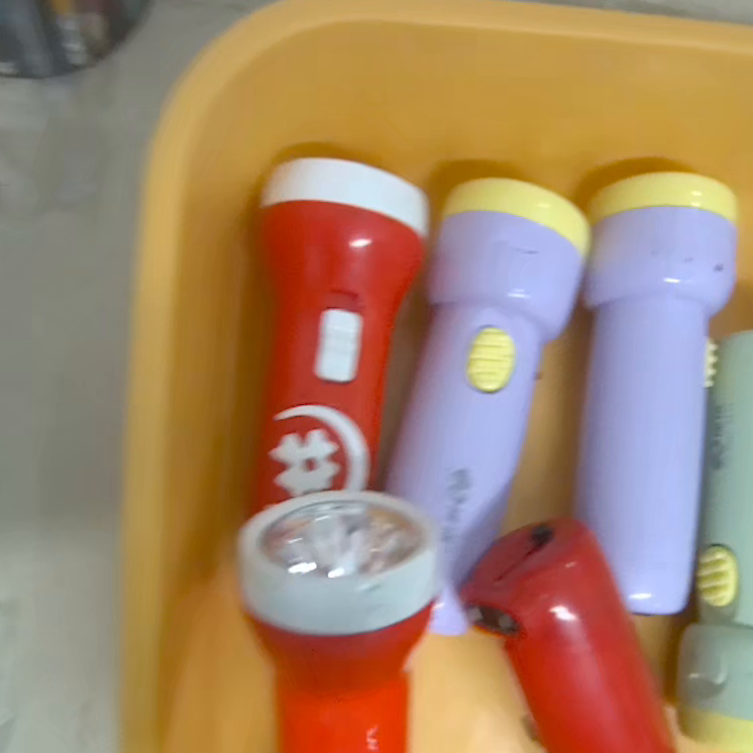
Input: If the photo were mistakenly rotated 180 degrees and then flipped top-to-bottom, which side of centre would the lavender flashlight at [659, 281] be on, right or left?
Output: left
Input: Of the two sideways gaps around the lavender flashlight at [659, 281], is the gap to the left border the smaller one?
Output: no
